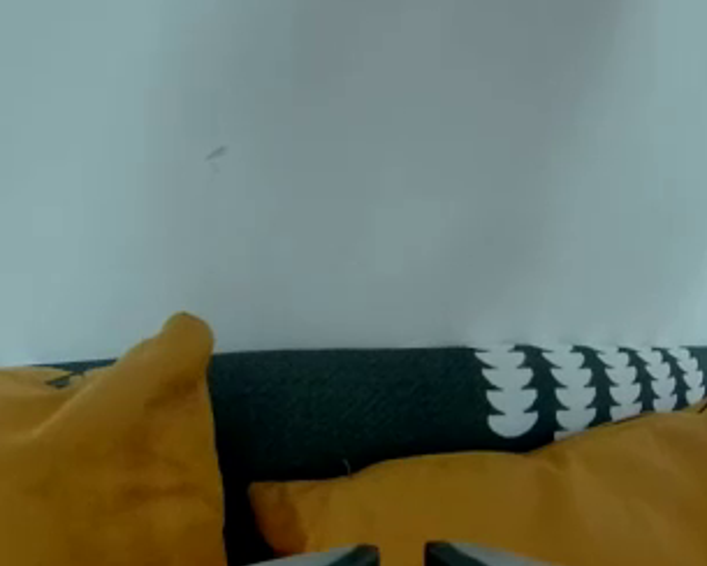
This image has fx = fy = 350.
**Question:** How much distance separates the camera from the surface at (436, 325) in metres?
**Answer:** 0.259

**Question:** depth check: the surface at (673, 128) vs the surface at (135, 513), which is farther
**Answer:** surface at (673, 128)

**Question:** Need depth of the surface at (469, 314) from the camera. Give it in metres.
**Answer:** 0.261

